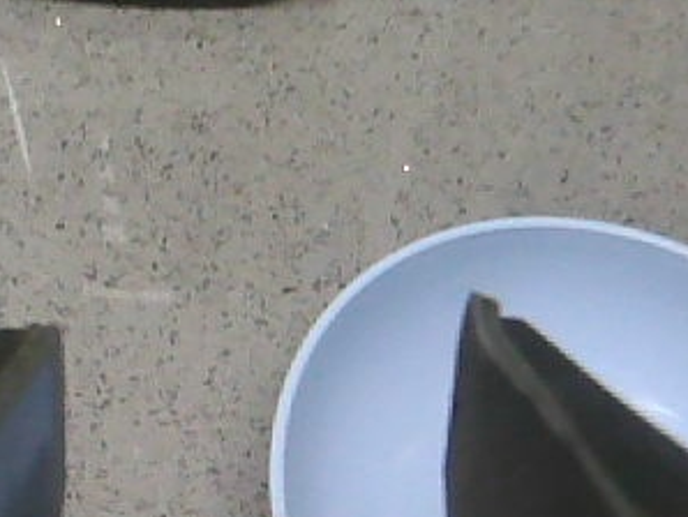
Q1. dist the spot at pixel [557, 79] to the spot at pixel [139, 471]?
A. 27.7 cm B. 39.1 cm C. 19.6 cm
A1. C

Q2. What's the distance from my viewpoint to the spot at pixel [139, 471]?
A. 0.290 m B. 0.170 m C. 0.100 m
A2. A

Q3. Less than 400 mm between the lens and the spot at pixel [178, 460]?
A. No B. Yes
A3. B

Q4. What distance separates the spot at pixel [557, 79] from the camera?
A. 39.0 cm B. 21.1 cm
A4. A

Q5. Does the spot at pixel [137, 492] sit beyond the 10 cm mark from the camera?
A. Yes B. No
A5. A

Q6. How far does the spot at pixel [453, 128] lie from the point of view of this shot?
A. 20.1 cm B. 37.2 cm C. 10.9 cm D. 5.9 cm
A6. B

